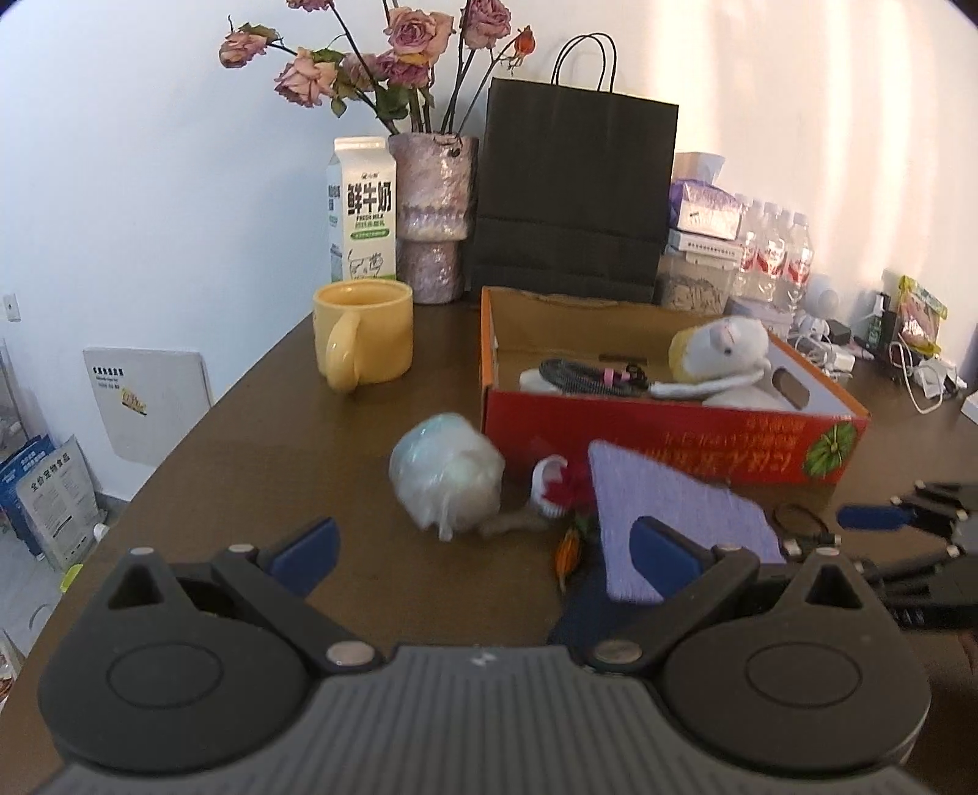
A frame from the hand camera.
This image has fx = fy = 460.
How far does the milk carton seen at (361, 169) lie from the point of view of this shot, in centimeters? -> Maybe 49.1 cm.
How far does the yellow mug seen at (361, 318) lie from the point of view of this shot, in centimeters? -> Maybe 38.0 cm.
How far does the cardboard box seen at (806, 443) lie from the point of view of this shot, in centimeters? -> Maybe 29.3 cm.
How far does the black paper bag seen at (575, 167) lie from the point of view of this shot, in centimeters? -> Maybe 53.3 cm.
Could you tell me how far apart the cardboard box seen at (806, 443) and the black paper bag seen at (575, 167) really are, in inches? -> Roughly 17.3 in.
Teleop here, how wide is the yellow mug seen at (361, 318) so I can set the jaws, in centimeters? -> 9.2 cm or so.
